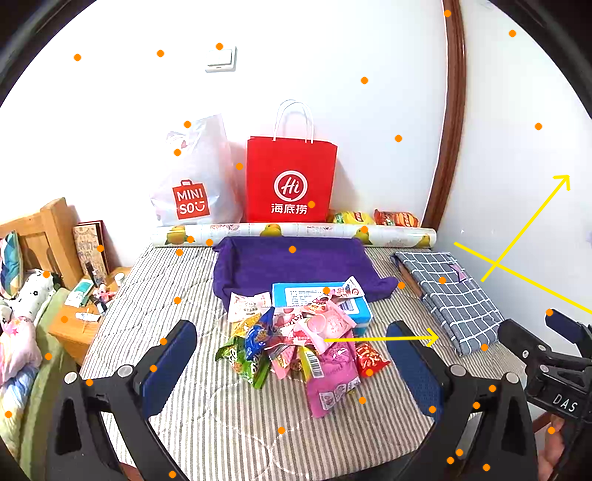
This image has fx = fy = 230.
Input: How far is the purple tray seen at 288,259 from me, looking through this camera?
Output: around 0.554m
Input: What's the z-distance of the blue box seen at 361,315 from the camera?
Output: around 0.344m
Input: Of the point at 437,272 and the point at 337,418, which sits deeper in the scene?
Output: the point at 437,272
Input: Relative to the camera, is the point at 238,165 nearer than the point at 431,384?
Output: no
